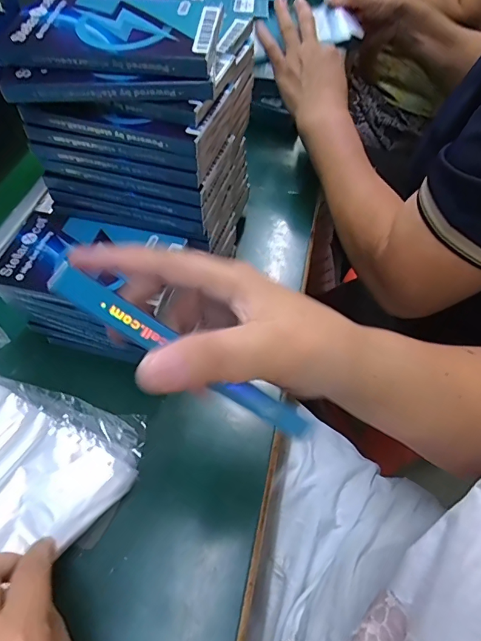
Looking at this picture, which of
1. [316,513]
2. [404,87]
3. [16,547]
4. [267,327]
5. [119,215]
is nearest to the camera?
[267,327]

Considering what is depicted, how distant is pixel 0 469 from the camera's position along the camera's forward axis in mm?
321

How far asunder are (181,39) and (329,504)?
417 millimetres

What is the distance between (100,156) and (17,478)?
9.44 inches

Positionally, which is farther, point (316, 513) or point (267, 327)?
point (316, 513)

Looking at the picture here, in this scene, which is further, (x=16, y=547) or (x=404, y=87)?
(x=404, y=87)

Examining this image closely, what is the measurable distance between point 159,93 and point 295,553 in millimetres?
411

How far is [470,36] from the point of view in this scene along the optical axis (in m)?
0.570

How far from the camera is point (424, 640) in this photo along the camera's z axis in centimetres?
21.1

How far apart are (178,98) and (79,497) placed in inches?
11.19

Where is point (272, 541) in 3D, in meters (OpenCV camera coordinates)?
(0.033, 0.222, 0.434)

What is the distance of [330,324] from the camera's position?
0.675 ft

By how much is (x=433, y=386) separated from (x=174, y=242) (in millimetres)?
218

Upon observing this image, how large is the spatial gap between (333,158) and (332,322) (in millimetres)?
309

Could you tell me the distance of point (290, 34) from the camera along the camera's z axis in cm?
48.7

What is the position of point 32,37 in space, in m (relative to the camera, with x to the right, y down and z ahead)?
(-0.130, -0.176, 0.269)

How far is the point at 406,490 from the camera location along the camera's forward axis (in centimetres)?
46.7

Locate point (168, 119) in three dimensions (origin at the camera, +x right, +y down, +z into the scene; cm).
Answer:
(-4.8, -13.3, 28.4)

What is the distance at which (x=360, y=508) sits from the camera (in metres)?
0.442

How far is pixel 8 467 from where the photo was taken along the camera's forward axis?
322 millimetres

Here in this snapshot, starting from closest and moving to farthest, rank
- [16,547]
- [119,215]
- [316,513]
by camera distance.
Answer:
[16,547], [119,215], [316,513]

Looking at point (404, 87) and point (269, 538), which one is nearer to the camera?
point (269, 538)

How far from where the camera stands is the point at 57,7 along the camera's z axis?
0.947 feet
